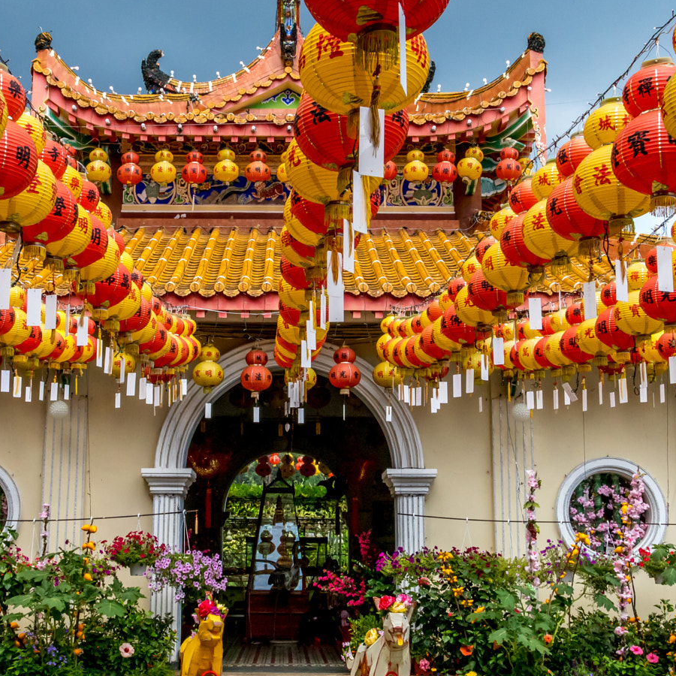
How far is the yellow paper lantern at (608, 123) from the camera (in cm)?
528.5
